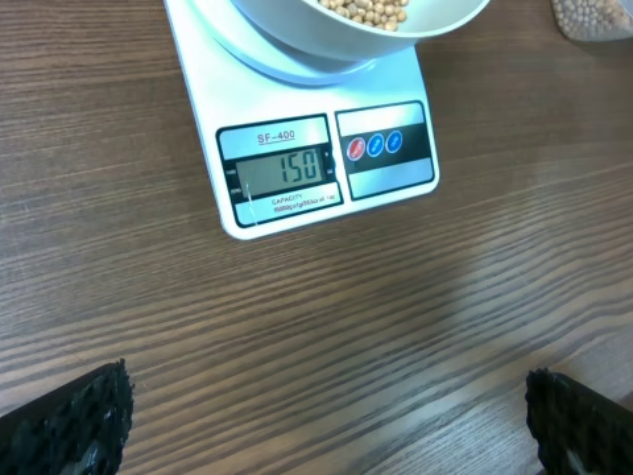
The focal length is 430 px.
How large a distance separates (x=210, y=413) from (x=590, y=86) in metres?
0.42

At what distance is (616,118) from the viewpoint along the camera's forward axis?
393 mm

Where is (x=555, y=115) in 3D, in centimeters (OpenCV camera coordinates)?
(20.9, -10.7, 36.1)

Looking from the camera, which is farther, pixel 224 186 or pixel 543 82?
pixel 543 82

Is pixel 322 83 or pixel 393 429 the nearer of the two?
pixel 322 83

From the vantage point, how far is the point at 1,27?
8.60 inches

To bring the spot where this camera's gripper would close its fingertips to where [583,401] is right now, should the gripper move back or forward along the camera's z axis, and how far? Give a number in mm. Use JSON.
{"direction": "back", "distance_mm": 18}

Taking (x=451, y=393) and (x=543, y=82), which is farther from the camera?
(x=543, y=82)

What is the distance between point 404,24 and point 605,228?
0.899 ft

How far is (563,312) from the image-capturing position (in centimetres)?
34.7

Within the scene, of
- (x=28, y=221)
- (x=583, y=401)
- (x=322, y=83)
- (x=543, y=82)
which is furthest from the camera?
(x=543, y=82)

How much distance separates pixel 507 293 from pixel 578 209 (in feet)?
0.37

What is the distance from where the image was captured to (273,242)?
0.855 ft

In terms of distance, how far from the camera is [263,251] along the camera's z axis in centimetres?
25.8

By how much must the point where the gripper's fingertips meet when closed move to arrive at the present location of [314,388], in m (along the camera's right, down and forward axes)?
(-0.005, 0.059, 0.168)

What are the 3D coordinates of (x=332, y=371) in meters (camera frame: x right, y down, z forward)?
(0.011, 0.084, 0.268)

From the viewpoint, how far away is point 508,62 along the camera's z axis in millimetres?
344

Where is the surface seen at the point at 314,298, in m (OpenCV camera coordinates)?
(-0.001, 0.038, 0.267)

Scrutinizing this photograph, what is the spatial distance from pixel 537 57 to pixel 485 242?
0.17 meters

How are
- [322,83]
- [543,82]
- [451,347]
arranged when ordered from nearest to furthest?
[322,83] < [451,347] < [543,82]

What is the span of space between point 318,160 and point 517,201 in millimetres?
181

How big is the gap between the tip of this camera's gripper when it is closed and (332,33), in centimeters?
15.2

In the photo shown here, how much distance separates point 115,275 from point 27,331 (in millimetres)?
46

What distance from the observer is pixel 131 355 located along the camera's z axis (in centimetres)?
22.8

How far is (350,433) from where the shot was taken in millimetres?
270

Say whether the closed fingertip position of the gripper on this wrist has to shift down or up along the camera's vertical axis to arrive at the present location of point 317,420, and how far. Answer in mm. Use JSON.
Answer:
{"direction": "down", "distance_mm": 78}

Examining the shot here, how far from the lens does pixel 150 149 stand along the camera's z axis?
239 mm
